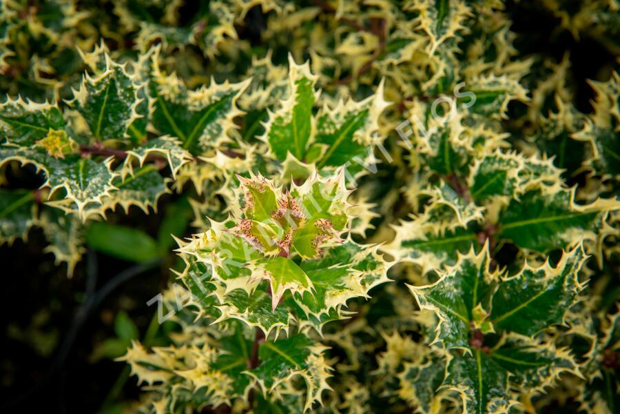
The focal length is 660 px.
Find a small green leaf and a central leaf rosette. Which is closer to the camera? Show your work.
Small green leaf: pixel (122, 242), depth ~ 40.6 cm
Central leaf rosette: pixel (275, 234), depth ~ 23.6 cm
Compare the depths: 23.6 < 40.6
Answer: central leaf rosette
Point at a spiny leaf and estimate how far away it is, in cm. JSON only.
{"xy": [293, 114], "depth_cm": 27.6}
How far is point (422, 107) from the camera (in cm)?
31.3
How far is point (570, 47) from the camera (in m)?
0.392
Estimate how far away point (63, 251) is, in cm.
33.9
